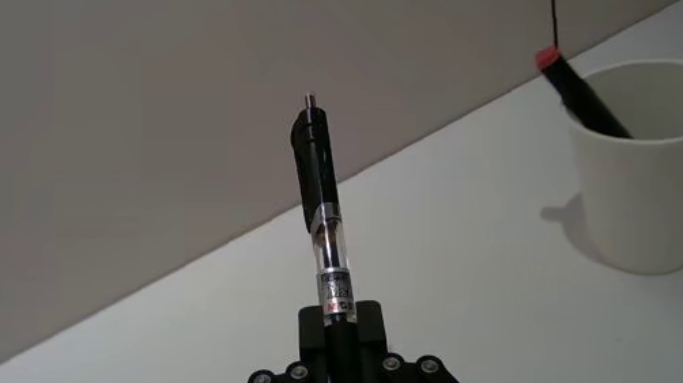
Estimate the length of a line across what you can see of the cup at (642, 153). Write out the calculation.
Real size ≈ 13.9 cm
Endpoints: (608, 260), (673, 60)
Apparent size = √((673 − 608)² + (260 − 60)²) = 210 px
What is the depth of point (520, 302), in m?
0.36
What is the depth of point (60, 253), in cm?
47.6
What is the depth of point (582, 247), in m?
0.39
